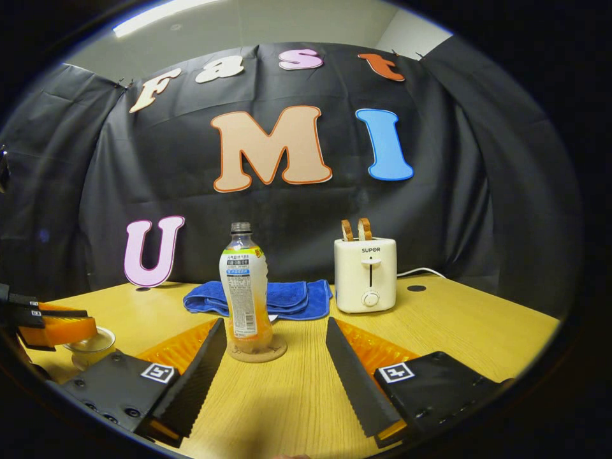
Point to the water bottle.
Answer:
[244,293]

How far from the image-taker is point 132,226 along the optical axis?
22.33 inches

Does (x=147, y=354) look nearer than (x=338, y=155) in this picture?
Yes

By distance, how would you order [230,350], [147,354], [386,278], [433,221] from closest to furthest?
[147,354] < [230,350] < [386,278] < [433,221]

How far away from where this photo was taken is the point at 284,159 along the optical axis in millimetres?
603

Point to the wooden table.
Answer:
(445,331)

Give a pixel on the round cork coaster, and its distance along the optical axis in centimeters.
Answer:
(258, 352), 25.1 centimeters

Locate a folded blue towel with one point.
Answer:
(285, 299)

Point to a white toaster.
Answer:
[365,274]

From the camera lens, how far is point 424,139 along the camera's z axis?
1.904 feet

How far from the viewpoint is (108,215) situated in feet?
1.73

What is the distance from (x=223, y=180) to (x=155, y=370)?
647 mm

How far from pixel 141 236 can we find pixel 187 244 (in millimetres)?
205

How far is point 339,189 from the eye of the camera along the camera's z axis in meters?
0.61

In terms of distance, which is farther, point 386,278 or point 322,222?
point 322,222

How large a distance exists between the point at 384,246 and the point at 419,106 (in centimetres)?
69.4

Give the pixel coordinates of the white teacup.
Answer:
(87, 357)

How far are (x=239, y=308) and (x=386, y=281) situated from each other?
0.28 m

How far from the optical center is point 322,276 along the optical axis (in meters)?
0.63

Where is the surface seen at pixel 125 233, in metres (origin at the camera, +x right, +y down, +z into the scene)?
(-0.690, 0.012, 0.558)

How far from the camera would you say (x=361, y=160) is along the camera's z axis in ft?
1.97

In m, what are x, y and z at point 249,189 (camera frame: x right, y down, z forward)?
(-0.176, -0.147, 0.614)

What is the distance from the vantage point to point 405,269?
2.009 ft
